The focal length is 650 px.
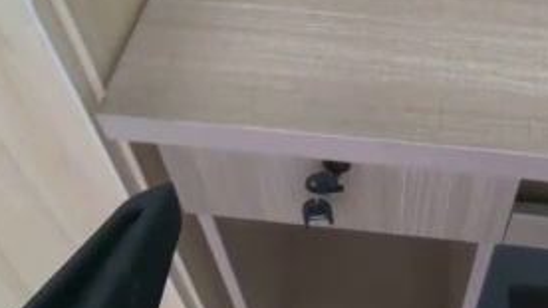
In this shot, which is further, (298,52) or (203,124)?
(298,52)

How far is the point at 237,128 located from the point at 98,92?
4.60 inches

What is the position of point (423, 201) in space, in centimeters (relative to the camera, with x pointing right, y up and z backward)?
(12.4, -3.9, -52.8)

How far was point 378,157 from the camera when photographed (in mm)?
471

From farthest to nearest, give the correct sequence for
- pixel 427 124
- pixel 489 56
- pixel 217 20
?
pixel 217 20 → pixel 489 56 → pixel 427 124

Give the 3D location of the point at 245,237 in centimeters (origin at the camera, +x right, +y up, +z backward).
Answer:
(-3.1, -9.7, -76.1)

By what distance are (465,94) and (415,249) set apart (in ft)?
2.048

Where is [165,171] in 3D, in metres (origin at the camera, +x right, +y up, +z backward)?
(-0.095, -0.018, -0.615)

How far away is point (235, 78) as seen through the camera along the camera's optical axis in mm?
511

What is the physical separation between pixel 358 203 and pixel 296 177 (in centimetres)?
5.7

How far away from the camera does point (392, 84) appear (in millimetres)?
492

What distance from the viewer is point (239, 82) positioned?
0.507 metres

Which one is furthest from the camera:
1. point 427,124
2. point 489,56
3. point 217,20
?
point 217,20

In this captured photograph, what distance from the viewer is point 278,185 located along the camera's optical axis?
541 millimetres

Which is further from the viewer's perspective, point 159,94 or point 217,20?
point 217,20

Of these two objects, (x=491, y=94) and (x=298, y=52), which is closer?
(x=491, y=94)

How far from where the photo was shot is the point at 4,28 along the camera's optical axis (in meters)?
0.468

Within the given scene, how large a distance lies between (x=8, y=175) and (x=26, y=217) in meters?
0.071

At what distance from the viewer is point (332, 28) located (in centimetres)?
53.6

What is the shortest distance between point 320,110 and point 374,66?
6.0 centimetres

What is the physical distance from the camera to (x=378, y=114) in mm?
475

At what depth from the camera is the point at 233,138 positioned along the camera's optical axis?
488mm

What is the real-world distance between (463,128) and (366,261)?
2.050 ft
